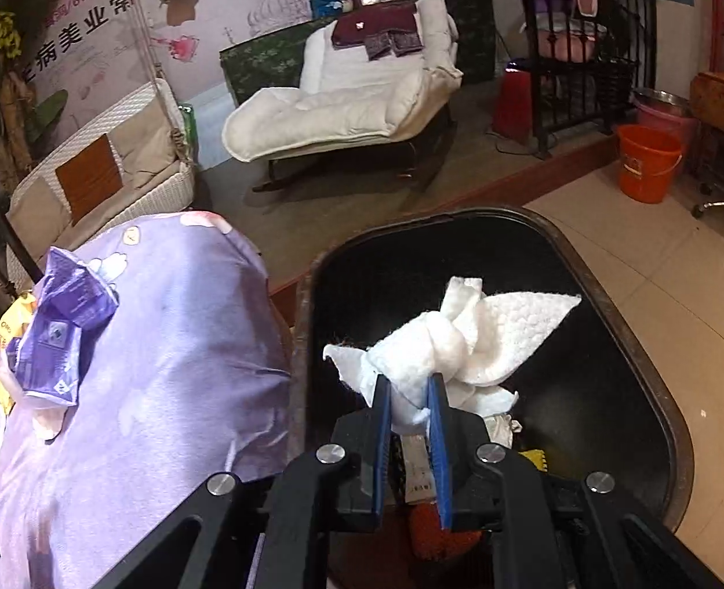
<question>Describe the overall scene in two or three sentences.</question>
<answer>A two-jawed gripper reaches over a dark open bin, holding a bunched-up white cloth or tissue. To the left is a surface draped in purple fabric with a crumpled purple packet on it. Behind are a cushioned white lounge chair, a white woven seat with cushions, and a tiled floor with buckets on the right.</answer>
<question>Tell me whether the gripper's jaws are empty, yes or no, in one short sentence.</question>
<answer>No, the jaws are holding something white and soft.</answer>
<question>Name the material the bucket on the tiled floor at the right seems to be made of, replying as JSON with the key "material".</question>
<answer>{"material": "plastic"}</answer>
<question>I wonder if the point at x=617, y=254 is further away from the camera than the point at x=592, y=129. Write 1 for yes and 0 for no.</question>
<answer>0</answer>
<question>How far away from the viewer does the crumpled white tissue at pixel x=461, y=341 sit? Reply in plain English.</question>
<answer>Somewhere near 117 millimeters.</answer>
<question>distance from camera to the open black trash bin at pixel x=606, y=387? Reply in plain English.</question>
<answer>Looks like 183 millimeters.</answer>
